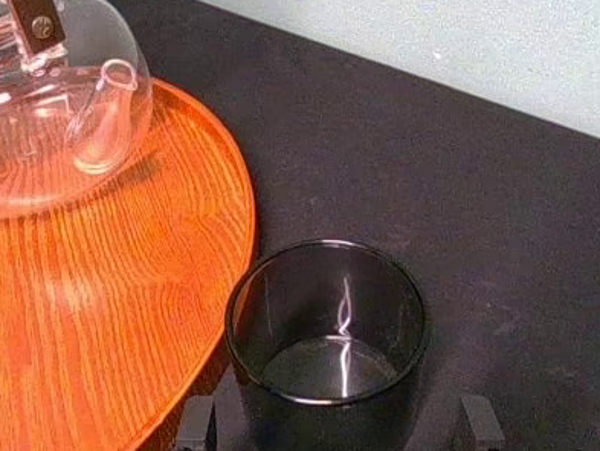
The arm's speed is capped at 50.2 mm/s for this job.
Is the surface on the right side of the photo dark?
Yes, it is dark.
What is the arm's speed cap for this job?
50.2 mm/s
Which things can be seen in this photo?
Glass teapot, round orange wooden tray, dark glass cup, black surface, pale wall, gripper tips
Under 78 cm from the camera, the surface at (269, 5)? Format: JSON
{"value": true}
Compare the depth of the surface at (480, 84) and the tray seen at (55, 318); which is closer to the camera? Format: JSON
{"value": "tray seen at (55, 318)"}
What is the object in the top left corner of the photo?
It is a clear glass teapot with a spout.
